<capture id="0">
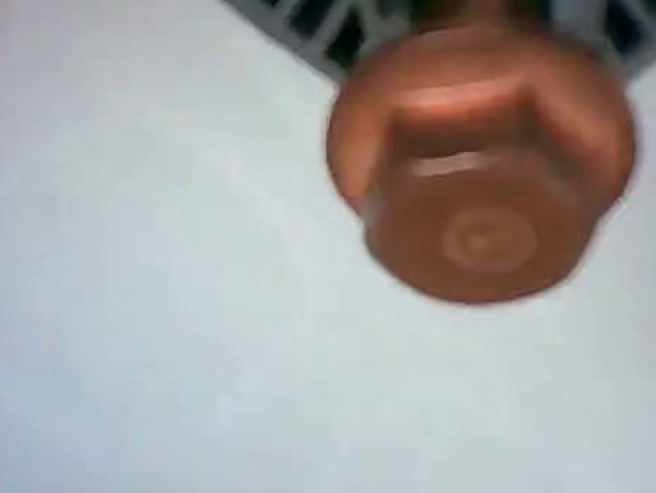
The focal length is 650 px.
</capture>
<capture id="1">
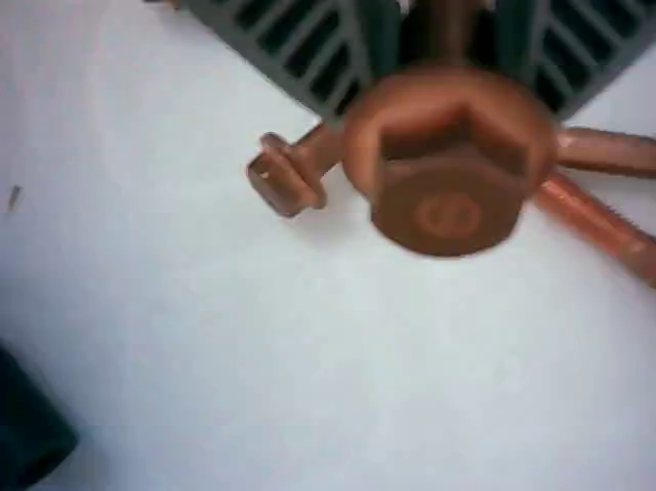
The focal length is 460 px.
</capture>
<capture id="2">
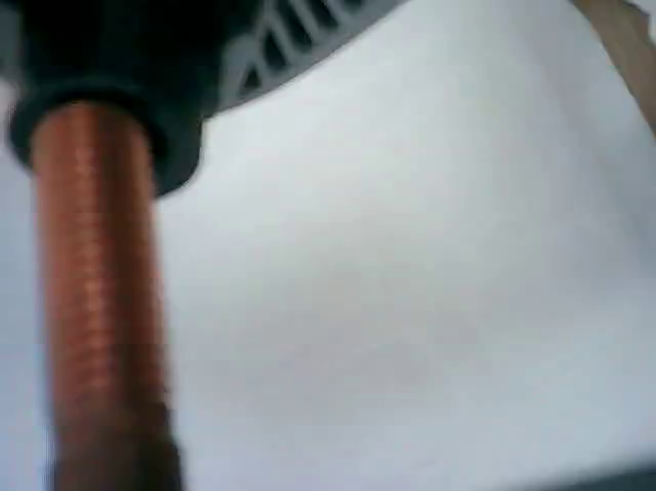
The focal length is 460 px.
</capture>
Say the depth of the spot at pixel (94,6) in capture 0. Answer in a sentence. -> That's 25 centimetres.
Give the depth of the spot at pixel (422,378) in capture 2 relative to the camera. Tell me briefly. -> 23 centimetres or so.
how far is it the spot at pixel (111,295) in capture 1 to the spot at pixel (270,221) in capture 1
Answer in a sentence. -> I get 11 centimetres.
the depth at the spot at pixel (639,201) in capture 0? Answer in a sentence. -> The camera is 22 centimetres from the spot at pixel (639,201) in capture 0.
